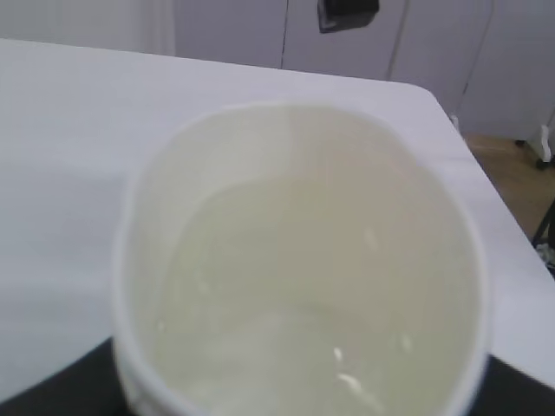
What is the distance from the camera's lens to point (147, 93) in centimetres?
40.2

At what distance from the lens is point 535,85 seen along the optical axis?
5.526 feet

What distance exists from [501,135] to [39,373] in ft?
6.444

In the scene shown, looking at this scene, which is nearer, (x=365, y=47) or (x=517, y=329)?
(x=517, y=329)

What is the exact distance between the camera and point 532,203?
5.124 feet

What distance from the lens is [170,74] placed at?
17.44 inches

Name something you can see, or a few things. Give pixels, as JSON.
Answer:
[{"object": "water", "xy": [321, 295]}, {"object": "paper cup", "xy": [299, 108]}]

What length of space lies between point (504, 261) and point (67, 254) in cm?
24.9

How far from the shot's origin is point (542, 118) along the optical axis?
1.781m

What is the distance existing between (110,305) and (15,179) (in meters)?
0.129

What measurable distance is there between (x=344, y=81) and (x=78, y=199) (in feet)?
1.058

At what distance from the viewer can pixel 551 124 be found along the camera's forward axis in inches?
70.56

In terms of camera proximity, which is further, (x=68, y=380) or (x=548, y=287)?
(x=548, y=287)

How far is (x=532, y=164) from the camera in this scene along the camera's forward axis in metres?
1.798

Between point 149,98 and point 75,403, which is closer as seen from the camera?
point 75,403

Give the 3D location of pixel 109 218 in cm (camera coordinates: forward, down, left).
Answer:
(25.3, 1.5, 9.9)

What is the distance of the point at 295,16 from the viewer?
1.407m

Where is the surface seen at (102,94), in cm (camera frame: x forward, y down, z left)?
(39.0, -9.1, 15.9)
